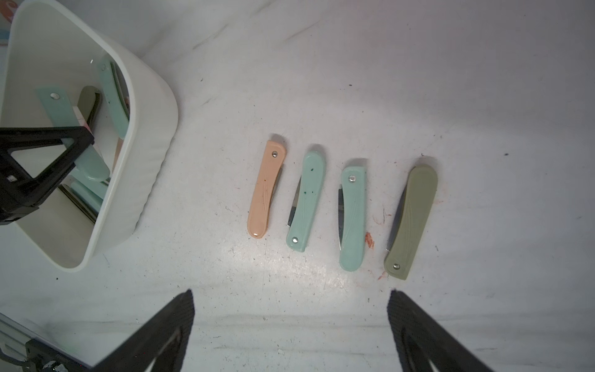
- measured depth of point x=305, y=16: 7 inches
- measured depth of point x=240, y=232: 10 inches
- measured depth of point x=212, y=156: 9 inches
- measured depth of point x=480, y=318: 7 inches
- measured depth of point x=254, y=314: 10 inches
